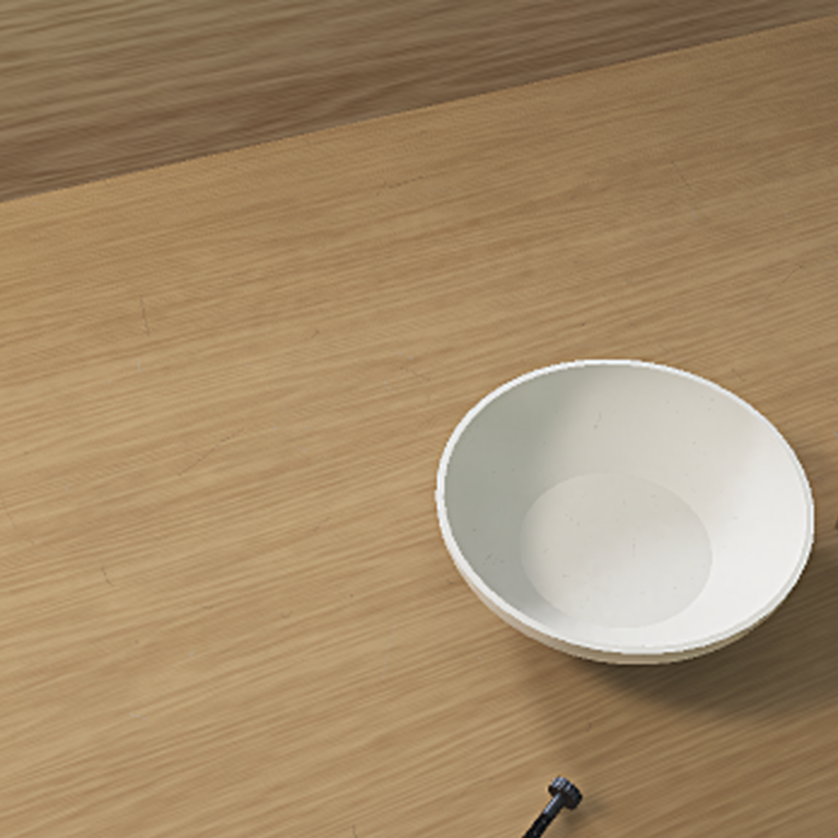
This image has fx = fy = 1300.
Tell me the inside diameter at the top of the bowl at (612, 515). About 0.14 m
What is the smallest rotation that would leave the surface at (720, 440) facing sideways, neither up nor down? About 40 degrees
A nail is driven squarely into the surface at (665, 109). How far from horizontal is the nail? About 90 degrees
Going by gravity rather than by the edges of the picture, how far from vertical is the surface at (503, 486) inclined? About 55 degrees
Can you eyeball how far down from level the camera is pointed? About 47 degrees
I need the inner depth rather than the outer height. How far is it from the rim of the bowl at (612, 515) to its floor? About 0.04 m
